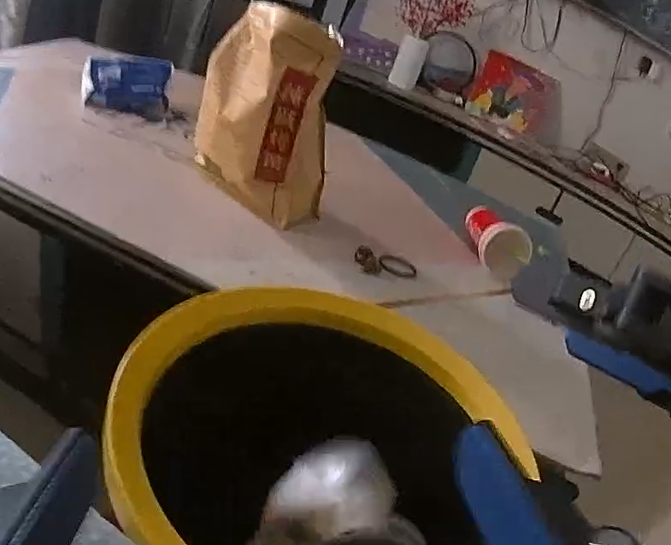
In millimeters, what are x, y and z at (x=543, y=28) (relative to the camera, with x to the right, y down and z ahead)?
(838, -960, 1808)

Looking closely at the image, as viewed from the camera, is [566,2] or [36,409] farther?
[566,2]

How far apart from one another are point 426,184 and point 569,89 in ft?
4.24

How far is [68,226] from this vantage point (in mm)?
535

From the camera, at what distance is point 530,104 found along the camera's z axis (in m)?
1.91

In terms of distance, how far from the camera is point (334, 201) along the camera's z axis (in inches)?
30.77

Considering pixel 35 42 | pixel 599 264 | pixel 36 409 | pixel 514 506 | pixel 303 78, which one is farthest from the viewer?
pixel 599 264

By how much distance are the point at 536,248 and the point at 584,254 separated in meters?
0.97

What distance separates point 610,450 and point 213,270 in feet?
4.36

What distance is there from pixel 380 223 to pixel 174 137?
350 millimetres

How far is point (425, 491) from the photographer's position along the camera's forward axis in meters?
0.38

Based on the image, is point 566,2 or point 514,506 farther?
point 566,2

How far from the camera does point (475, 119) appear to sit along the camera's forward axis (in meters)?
1.83

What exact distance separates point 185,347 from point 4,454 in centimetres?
17.4

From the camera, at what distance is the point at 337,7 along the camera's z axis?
6.730ft

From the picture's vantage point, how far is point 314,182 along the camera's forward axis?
26.39 inches

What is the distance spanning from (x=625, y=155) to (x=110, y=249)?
2.02 meters

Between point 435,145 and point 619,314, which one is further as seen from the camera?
point 435,145

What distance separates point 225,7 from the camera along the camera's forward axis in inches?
80.67

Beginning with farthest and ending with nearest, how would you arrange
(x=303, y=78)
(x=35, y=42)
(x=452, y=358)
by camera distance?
(x=35, y=42) → (x=303, y=78) → (x=452, y=358)

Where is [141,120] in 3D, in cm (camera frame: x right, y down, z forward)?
(-32.0, -26.2, 82.0)

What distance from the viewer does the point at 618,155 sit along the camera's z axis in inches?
74.58

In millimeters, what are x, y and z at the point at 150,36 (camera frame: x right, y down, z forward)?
(-735, -992, 1931)
